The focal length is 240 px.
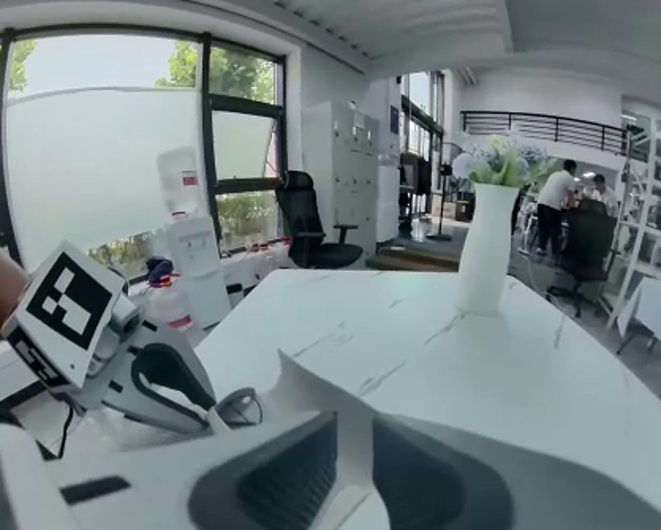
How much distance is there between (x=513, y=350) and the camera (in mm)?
282

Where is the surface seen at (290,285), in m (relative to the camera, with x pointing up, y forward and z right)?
(-0.048, 0.570, -0.097)

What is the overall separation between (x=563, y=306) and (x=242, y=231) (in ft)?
11.803

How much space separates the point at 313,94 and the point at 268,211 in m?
1.472

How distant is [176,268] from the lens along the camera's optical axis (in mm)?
1678

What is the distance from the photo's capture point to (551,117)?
3368 millimetres

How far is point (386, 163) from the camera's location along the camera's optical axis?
134.97 inches

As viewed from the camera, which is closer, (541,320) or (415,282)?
(541,320)

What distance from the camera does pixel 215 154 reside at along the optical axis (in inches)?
88.12

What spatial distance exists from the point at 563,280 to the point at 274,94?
404.9 centimetres

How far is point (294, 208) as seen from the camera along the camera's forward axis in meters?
2.099

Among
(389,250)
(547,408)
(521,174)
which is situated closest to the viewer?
(547,408)

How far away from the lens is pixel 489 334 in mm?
327

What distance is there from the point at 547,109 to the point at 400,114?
3.243 m

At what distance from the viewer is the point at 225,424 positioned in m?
0.193

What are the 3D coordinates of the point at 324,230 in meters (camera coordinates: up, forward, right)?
(0.377, 2.580, -0.063)

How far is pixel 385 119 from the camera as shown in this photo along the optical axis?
3.534 metres

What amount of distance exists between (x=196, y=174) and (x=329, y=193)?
1272mm

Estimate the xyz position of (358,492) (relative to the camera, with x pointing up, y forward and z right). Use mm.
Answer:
(-177, 136, 17)

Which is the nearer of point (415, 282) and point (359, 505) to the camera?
point (359, 505)

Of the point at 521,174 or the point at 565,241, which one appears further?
the point at 565,241

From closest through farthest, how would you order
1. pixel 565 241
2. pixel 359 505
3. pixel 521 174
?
pixel 359 505 → pixel 521 174 → pixel 565 241

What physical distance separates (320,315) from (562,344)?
43.3 cm
